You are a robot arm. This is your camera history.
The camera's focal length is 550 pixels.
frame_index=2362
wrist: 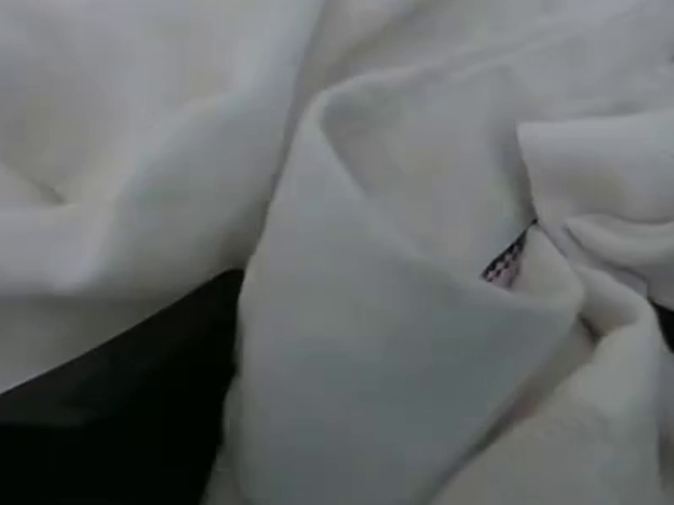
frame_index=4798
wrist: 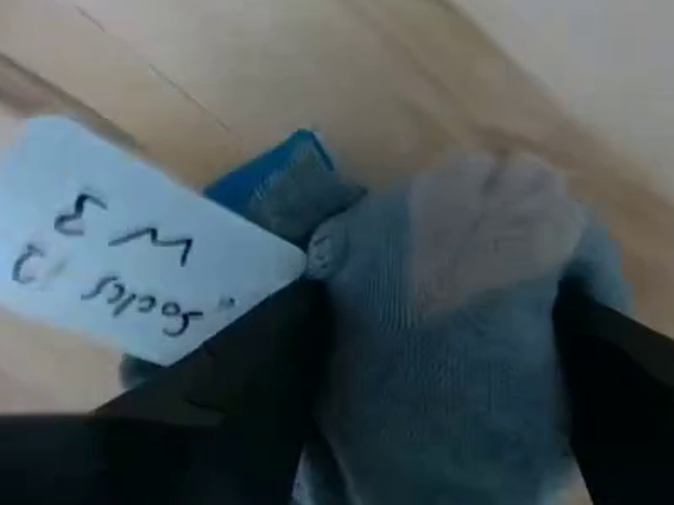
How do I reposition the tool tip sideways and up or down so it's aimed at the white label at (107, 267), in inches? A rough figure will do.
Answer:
left 2 in / up 1 in
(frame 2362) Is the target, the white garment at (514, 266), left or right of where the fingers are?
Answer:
right
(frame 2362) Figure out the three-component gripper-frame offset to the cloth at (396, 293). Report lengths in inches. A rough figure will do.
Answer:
left 0 in / up 1 in / back 1 in
